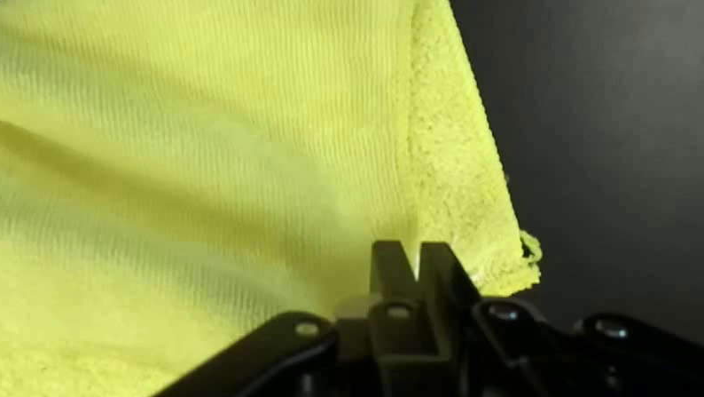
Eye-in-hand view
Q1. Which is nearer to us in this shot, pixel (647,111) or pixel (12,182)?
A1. pixel (12,182)

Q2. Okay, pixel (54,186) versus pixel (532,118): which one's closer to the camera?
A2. pixel (54,186)

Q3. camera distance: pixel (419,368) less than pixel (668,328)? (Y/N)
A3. Y

